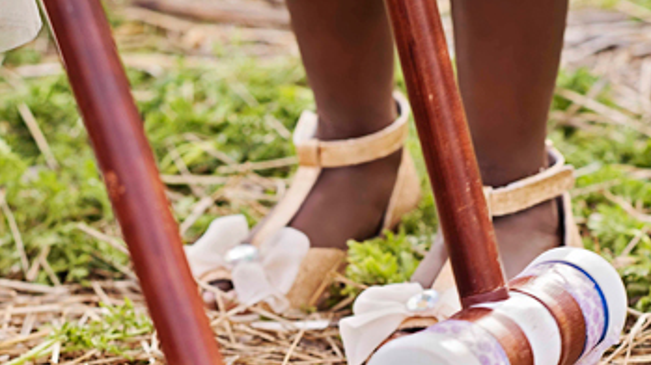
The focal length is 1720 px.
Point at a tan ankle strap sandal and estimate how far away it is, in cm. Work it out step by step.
Pixel: (288, 248)
Opposite edges: (219, 291), (407, 127)
Apparent span = √((407 - 219)² + (291 - 127)²) = 249 px
True span ≈ 14.8 cm
Depth = focal length · true span / apparent span = 1720 · 14.8 / 249 = 102.2 cm
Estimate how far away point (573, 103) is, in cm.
128.6
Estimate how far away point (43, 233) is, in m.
1.104
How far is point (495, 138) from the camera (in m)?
0.927
